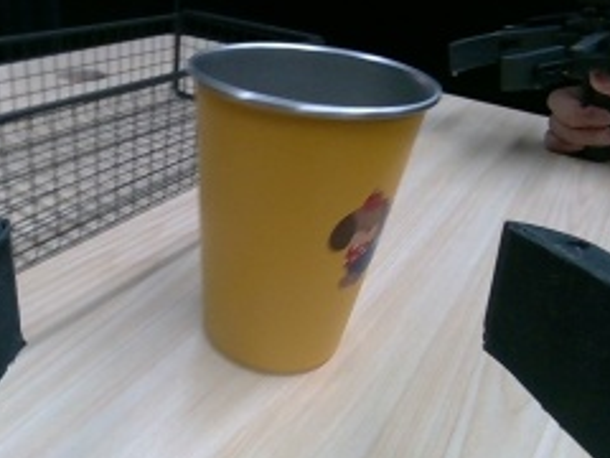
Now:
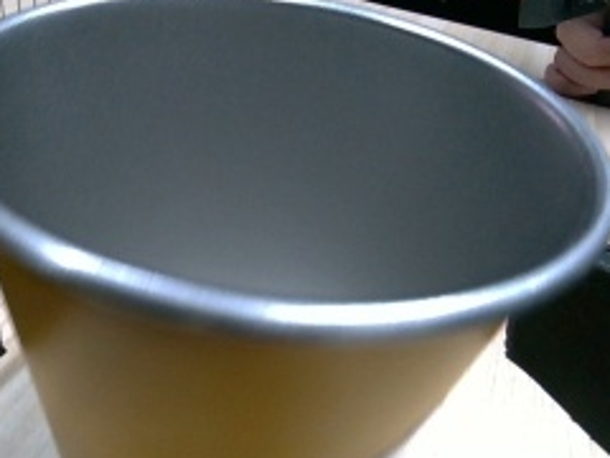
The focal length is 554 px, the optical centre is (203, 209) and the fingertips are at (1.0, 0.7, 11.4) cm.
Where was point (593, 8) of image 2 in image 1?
[558, 80]
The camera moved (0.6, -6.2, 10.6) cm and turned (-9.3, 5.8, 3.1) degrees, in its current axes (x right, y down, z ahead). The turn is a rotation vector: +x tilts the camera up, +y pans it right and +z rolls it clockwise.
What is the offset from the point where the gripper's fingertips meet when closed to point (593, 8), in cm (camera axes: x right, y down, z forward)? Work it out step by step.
Same point in image 1: (558, 80)
Lens distortion: small
Corrected for the turn = (558, 80) rotated by (9.3, -5.8, -3.1) degrees = (490, -27)
Parallax in x = 490 - 593 = -103 px
Pixels from centre = 490 - 203 = 287 px
Depth = (focal length * move right - pixels from centre * move ahead) / parallax = (554 * 0.6 - 287 * 10.6) / (-103) = (332.4 - 3042.2) / (-103) = -2709.8 / (-103) = 26.3 cm
Right of the camera ≈ 18.7 cm
Down from the camera ≈ -9.6 cm
From the fingertips = (right, down, depth) - fingertips = (18.7, -9.6, 26.3) - (1.0, 0.7, 11.4) = (17.7, -10.3, 14.9) cm
Is that point where the fingertips would close? no
